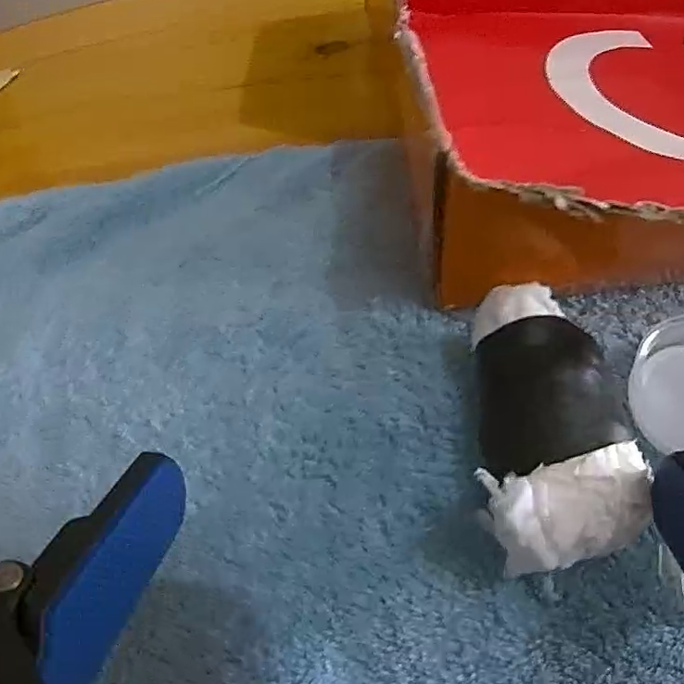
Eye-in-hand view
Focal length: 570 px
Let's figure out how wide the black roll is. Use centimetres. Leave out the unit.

3.0

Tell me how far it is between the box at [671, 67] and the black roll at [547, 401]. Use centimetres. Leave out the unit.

22.0

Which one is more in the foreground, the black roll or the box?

black roll

